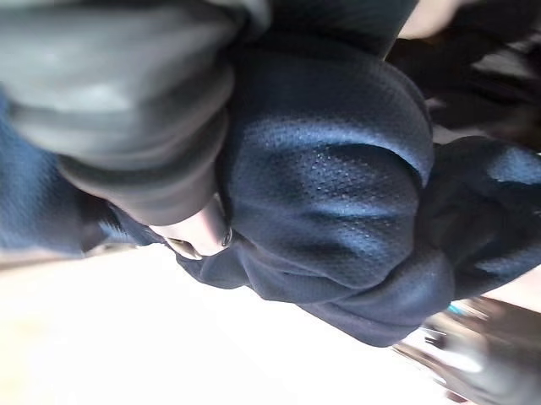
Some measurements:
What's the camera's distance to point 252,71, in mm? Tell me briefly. Point 252,71 has a depth from the camera of 62 millimeters.
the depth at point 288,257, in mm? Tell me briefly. From where the picture was taken, point 288,257 is about 68 millimeters away.
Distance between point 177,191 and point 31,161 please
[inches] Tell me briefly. The estimated distance from point 31,161 to point 177,191 is 1.7 inches.
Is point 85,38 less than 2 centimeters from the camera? No
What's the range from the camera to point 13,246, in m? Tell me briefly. Looking through the camera, point 13,246 is about 0.081 meters away.
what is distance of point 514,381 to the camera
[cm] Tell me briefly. The range from the camera to point 514,381 is 18.6 centimeters.
